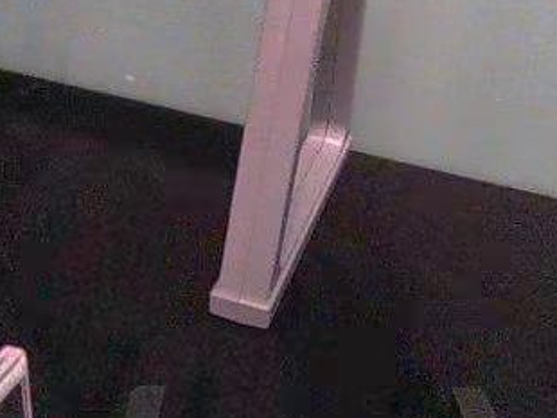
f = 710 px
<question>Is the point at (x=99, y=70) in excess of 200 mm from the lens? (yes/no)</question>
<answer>yes</answer>
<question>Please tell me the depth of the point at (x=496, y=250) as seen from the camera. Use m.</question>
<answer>The camera is 0.357 m from the point at (x=496, y=250).</answer>
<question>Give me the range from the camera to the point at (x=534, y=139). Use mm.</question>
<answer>About 402 mm from the camera.</answer>
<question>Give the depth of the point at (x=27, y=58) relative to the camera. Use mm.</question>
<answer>Depth: 467 mm.</answer>
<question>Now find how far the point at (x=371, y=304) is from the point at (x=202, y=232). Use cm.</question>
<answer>Close to 8.8 cm.</answer>
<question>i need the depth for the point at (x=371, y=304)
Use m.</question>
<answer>Close to 0.309 m.</answer>
